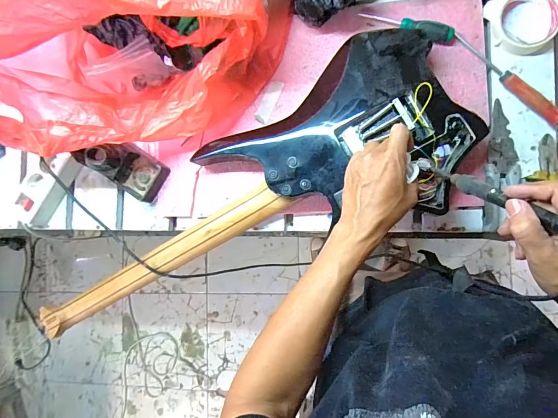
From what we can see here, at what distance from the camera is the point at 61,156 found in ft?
2.070

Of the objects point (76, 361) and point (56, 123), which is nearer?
point (56, 123)

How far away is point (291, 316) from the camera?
0.360 m

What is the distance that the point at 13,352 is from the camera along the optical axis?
1.526m

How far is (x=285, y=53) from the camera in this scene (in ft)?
1.814

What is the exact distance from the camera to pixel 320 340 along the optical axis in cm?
35.2

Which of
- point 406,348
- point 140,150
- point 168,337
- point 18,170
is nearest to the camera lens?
point 406,348

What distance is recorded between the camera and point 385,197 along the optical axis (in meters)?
0.369

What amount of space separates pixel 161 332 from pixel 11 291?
727 mm

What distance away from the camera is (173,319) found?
1.435 m

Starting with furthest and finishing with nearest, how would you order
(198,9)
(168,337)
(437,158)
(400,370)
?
(168,337)
(437,158)
(198,9)
(400,370)

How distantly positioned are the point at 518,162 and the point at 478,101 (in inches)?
4.33

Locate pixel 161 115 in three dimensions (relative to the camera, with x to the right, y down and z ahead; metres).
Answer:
(-0.174, -0.142, 0.526)

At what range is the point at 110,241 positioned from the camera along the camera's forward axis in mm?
1527

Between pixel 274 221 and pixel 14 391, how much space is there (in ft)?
5.184

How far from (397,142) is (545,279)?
7.81 inches

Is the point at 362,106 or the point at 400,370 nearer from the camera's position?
the point at 400,370

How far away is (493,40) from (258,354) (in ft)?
1.801

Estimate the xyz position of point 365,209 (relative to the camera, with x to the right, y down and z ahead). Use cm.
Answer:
(10.1, 0.1, 37.6)

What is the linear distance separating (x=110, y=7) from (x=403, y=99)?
0.385 m

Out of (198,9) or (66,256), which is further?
(66,256)

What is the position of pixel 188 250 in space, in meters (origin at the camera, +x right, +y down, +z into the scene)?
(-0.143, 0.067, 0.558)

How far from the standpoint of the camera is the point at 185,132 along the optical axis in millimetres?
548
